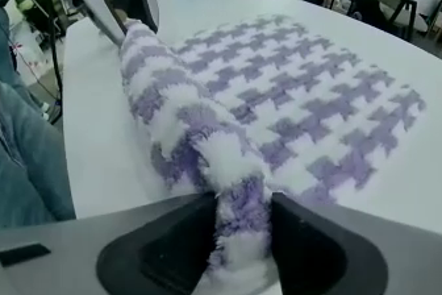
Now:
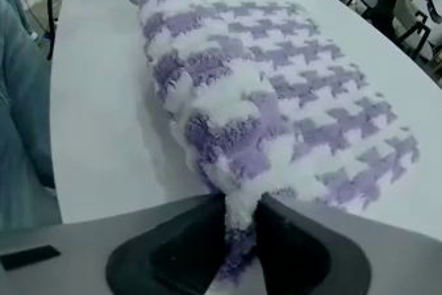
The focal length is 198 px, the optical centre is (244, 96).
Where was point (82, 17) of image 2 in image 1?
[84, 79]
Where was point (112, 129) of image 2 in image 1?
[125, 166]
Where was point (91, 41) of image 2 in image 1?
[96, 97]
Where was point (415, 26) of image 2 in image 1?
[401, 4]
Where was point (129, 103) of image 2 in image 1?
[136, 141]
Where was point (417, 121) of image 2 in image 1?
[414, 92]
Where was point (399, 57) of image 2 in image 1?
[383, 37]
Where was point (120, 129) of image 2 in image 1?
[131, 165]
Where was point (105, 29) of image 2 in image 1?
[106, 84]
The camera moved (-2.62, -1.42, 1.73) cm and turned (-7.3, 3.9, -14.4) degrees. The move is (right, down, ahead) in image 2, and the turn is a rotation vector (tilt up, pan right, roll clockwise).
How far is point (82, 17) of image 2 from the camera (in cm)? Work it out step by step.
In image 1: (84, 79)
Lens distortion: too large to triangulate
Depth: about 23.4 cm
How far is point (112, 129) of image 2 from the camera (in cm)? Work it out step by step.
In image 1: (125, 166)
Lens distortion: too large to triangulate
Depth: about 15.4 cm
